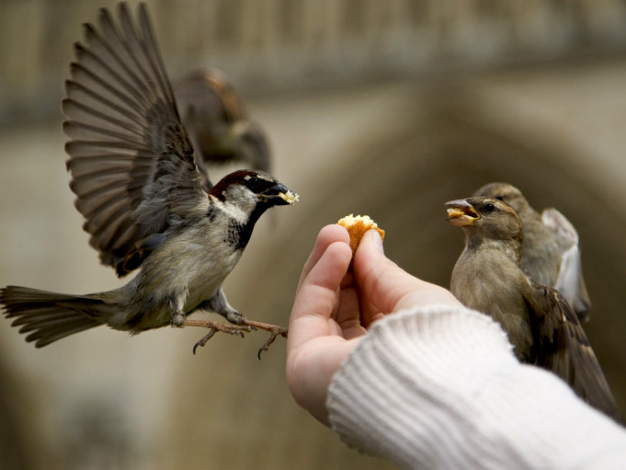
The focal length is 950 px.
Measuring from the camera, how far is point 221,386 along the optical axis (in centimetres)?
783

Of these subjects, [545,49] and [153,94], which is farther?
[545,49]

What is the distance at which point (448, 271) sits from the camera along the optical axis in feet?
27.4

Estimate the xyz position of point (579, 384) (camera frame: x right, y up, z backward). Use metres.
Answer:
(0.57, -0.32, -2.03)

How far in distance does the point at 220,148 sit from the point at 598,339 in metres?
4.87

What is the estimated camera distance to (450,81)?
7.63 meters

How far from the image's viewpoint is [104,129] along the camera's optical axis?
2.06 meters

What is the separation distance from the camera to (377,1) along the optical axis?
7.75 metres

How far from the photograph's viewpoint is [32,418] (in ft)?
27.2

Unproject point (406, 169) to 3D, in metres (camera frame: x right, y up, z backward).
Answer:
(0.79, 0.55, -8.02)

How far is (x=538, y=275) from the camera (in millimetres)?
2855

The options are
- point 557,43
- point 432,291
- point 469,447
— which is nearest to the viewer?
point 469,447

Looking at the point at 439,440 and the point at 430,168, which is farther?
the point at 430,168

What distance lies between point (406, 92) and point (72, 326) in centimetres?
580

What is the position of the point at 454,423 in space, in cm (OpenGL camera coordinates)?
(19, -25, -127)

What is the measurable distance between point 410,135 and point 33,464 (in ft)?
14.1

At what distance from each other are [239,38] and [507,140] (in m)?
2.41

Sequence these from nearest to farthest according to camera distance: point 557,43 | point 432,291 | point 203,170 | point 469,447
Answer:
point 469,447, point 432,291, point 203,170, point 557,43

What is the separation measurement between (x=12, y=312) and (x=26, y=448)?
6612 millimetres

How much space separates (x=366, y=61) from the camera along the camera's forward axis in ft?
25.6

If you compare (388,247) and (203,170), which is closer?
(203,170)

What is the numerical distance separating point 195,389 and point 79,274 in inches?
57.2

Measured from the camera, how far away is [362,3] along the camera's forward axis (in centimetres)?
777
